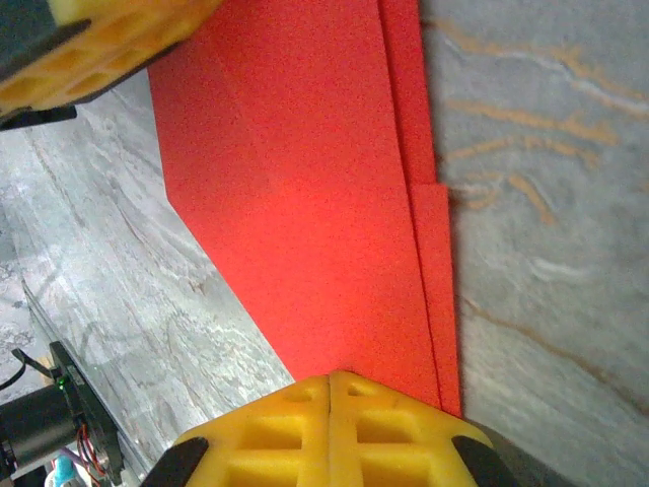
Q: depth from camera for point column 144, row 303
Answer in millimetres.
A: 192 millimeters
Q: the camera and point column 440, row 121 more than 80 millimeters apart? Return a boolean.
A: false
Q: What's the as-the-crow-flies distance from point column 158, row 276 to point column 479, row 129 (millimetres)?
A: 147 millimeters
Q: Who is nearer to the camera, point column 405, row 129 or point column 158, row 276?
A: point column 405, row 129
Q: Give me the depth of point column 450, row 331. Answer in millimetres.
A: 67 millimeters
Q: Compute the depth of point column 479, row 129 in camera coordinates. Answer in millimetres.
A: 57 millimeters
Q: Please tell me the depth of point column 440, row 224 as seen from the camera. Answer in millimetres.
A: 64 millimeters
